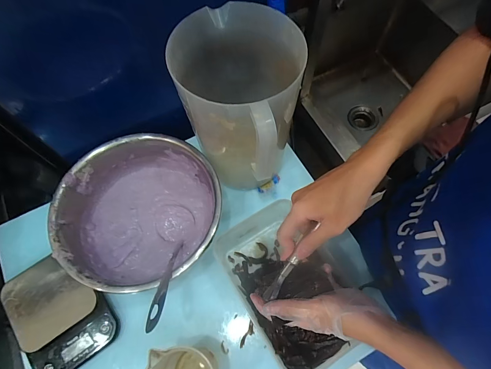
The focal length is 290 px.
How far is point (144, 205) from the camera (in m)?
0.453
